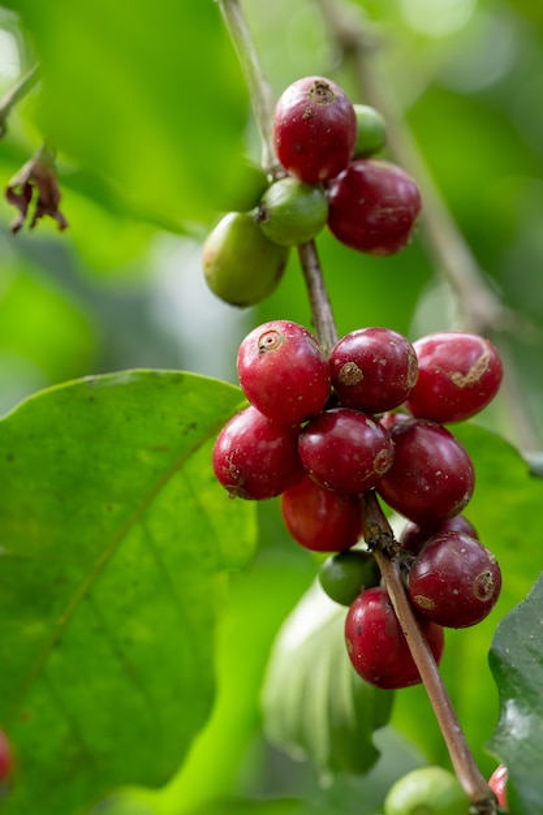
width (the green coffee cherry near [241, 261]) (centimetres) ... 1.4
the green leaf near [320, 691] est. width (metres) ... 0.025
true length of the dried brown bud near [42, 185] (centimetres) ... 1.3
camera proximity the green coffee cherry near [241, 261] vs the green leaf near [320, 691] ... green coffee cherry
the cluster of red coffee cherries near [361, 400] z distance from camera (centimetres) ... 23.2
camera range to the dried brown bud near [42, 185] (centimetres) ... 25.9
